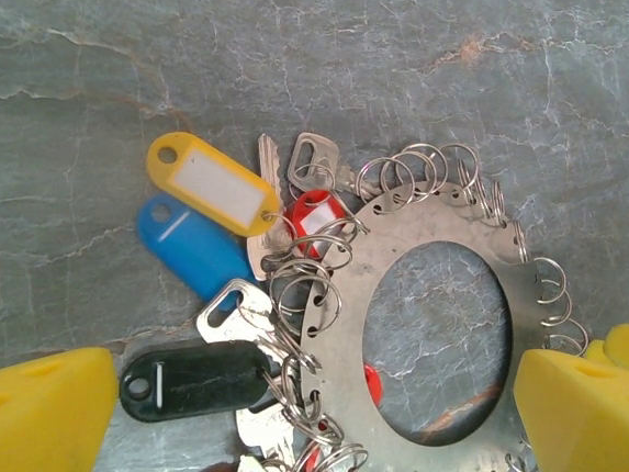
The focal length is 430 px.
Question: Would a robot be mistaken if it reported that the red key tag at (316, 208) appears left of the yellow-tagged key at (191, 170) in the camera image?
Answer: yes

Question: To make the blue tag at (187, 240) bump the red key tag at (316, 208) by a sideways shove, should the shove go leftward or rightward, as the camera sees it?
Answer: rightward

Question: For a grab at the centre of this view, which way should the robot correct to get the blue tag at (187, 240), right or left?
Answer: left

